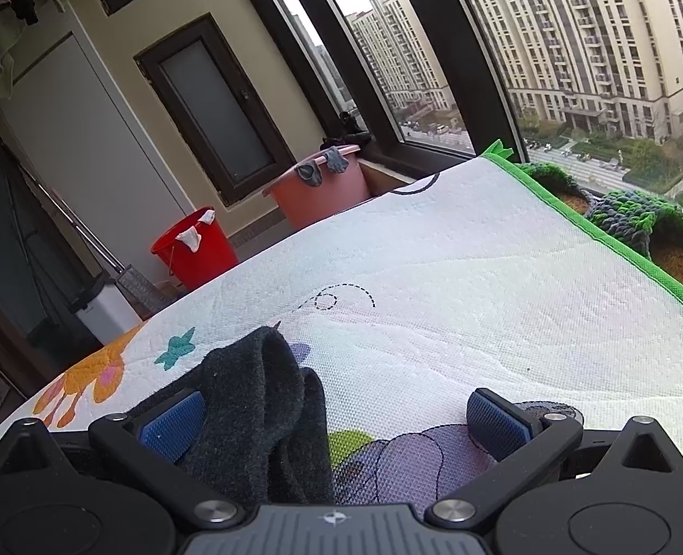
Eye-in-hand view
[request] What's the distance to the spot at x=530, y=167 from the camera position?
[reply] Its depth is about 0.654 meters.
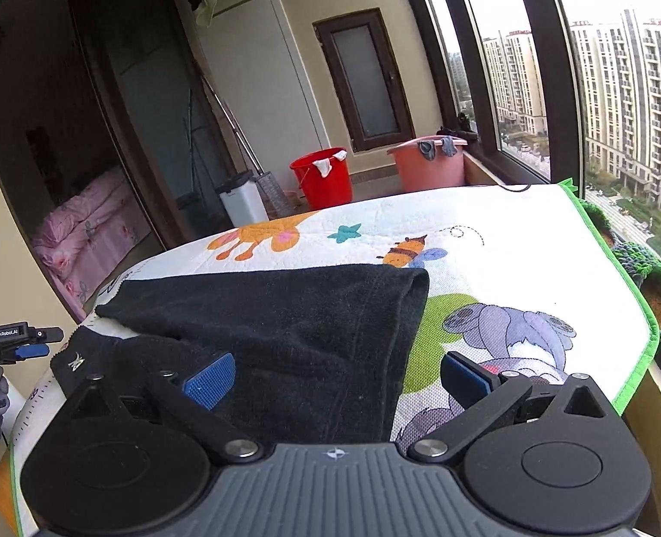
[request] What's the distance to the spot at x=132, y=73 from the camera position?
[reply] Its depth is about 1.492 meters.
